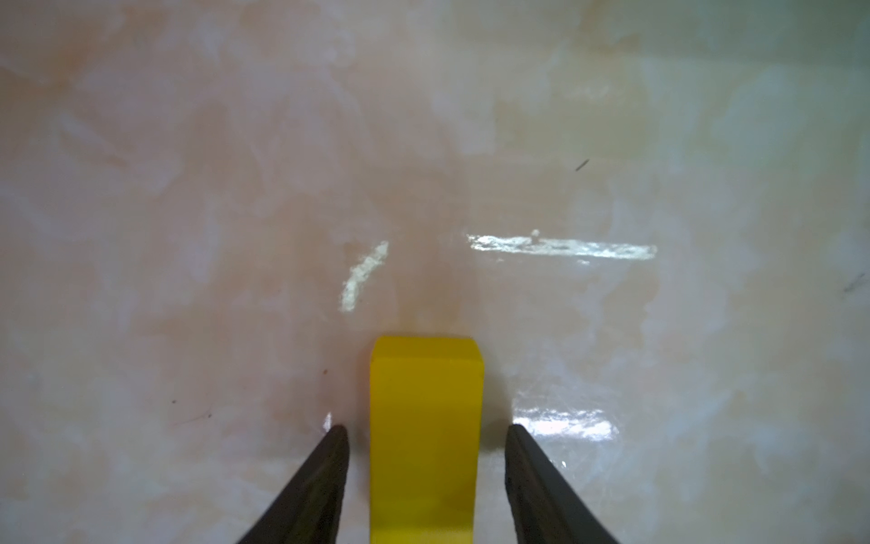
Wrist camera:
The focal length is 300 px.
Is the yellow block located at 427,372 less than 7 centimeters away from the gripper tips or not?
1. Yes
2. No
1
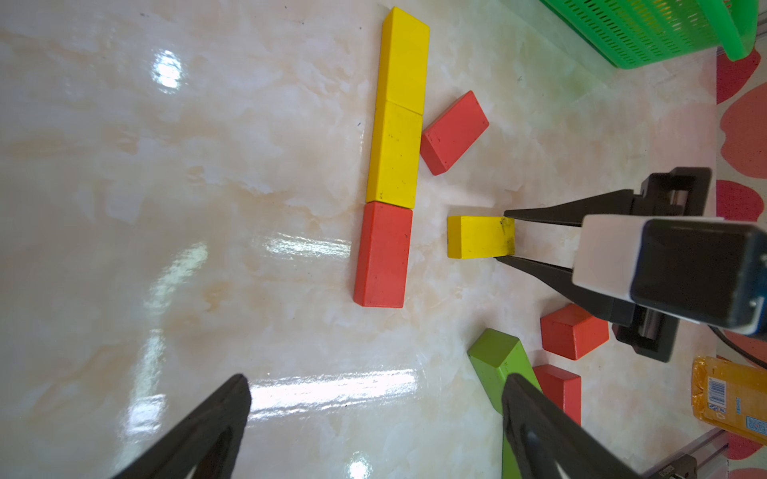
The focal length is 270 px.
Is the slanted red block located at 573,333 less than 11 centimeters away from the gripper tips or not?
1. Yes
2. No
2
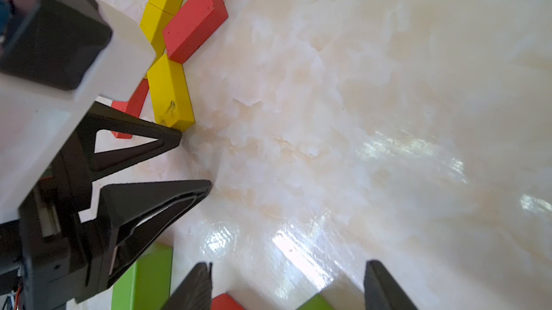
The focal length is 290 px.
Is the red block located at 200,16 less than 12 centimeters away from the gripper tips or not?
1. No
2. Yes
1
